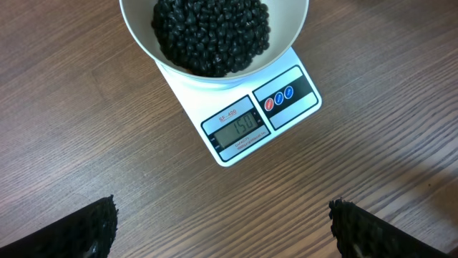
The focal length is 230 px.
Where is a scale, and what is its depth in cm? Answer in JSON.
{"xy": [240, 115], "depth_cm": 27.8}
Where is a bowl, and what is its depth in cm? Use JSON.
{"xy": [287, 11], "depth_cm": 23.8}
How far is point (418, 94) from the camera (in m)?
0.315
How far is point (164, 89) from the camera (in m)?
0.296
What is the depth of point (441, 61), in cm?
32.0
